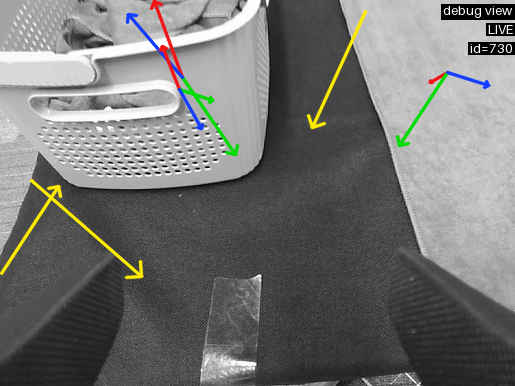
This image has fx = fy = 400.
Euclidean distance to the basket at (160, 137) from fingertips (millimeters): 261
